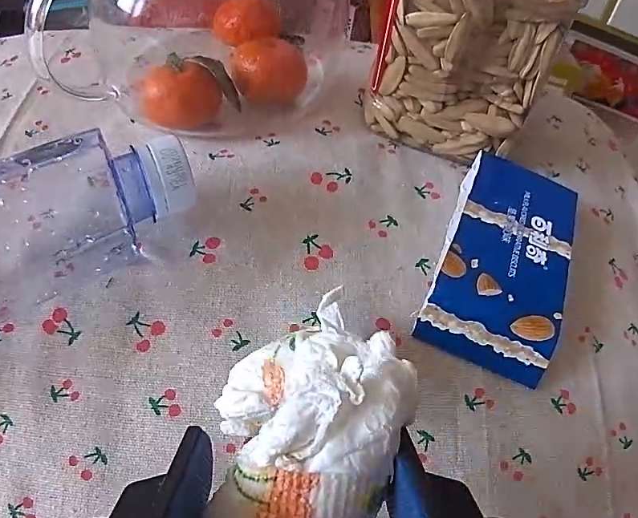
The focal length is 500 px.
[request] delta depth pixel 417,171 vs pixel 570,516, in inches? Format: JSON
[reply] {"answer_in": 3.6}
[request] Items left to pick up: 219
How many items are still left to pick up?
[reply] There are 219 items left to pick up.
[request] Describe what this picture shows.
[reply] A gripper holds a crumpled, patterned white tissue above a cherry-print tablecloth, with a clear plastic bottle, a glass pitcher holding orange fruit, a container of seeds and a blue box with almonds pictured on it nearby.
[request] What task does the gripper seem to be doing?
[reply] It seems to be picking up a crumpled tissue from the table, perhaps to tidy up.
